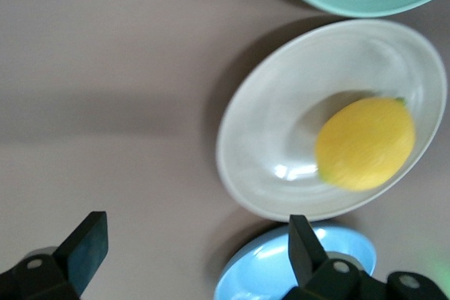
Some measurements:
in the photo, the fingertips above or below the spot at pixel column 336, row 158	below
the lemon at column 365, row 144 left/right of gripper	right
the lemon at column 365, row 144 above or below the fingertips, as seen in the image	above
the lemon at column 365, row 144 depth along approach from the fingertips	0.08 m
